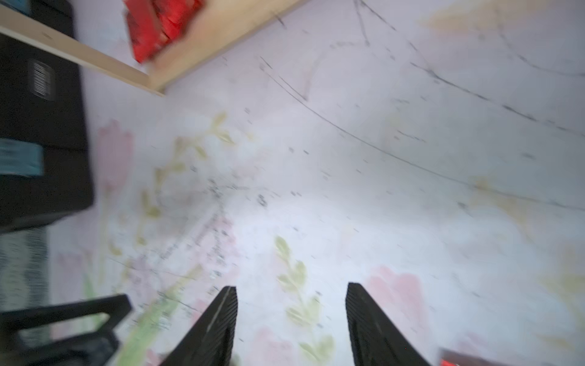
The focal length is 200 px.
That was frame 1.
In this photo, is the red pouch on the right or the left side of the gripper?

left

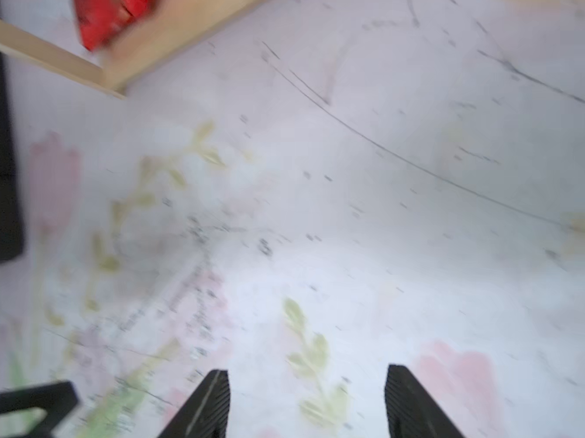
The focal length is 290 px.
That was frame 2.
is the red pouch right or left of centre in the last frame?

left

